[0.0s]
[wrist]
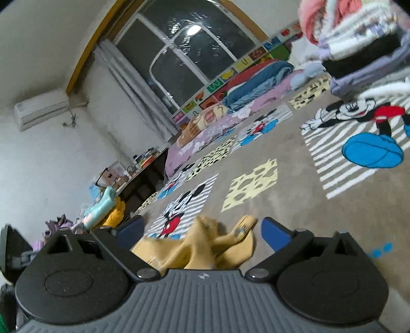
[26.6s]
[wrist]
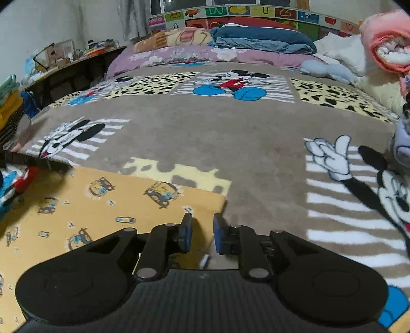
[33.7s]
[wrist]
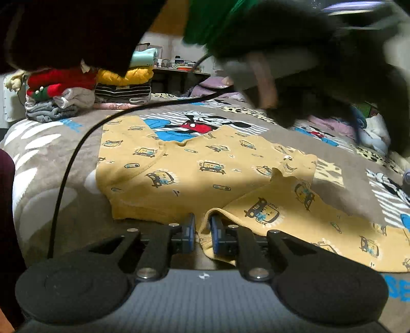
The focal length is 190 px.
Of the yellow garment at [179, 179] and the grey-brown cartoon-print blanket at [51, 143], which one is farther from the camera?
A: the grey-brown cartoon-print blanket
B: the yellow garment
A
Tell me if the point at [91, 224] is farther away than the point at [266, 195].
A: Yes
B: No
B
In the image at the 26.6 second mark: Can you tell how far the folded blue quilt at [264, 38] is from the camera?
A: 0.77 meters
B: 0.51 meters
A
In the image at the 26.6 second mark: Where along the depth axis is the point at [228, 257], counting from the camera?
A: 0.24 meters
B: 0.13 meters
B
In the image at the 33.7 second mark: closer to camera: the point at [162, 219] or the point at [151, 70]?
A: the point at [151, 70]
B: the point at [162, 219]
B
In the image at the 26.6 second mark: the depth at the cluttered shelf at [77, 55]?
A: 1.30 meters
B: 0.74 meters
A
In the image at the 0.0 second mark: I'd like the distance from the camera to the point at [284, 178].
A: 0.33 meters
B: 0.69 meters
A
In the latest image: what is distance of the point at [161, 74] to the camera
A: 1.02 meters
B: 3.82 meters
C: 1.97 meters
C
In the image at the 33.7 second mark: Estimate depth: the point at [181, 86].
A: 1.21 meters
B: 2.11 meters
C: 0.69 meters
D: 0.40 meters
B
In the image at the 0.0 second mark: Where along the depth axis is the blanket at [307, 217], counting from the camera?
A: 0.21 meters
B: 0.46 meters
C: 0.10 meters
A
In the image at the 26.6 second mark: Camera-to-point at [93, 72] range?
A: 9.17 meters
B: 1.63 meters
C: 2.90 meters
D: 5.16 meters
B
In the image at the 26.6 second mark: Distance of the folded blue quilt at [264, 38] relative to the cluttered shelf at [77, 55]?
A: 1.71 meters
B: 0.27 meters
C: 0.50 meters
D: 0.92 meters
A
